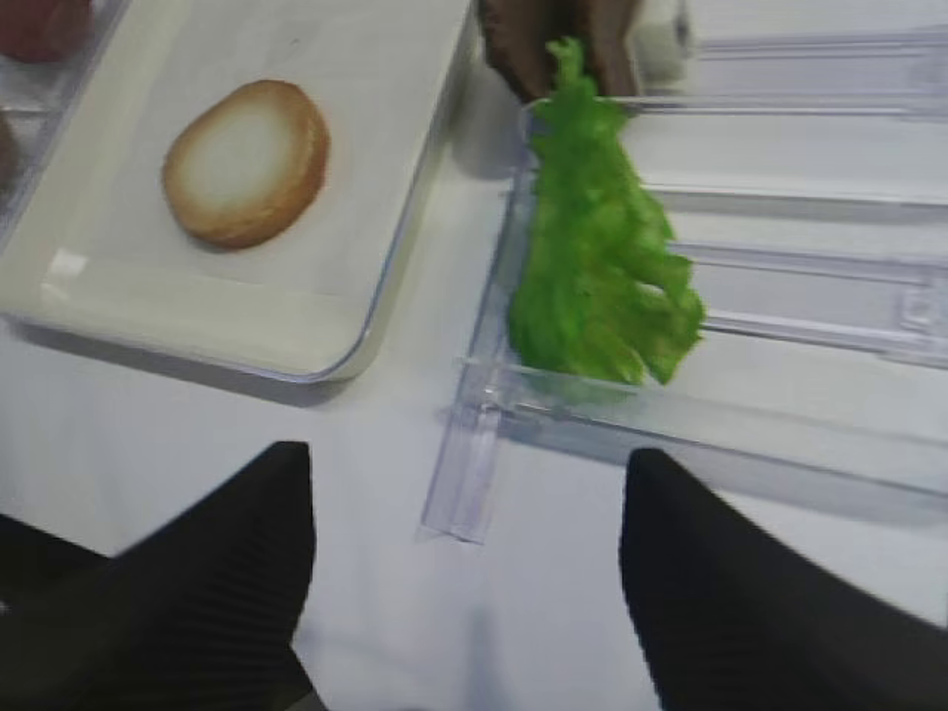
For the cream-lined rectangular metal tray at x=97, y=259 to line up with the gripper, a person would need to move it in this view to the right.
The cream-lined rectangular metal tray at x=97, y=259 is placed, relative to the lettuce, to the left in this shot.
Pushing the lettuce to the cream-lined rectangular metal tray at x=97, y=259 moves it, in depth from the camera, farther
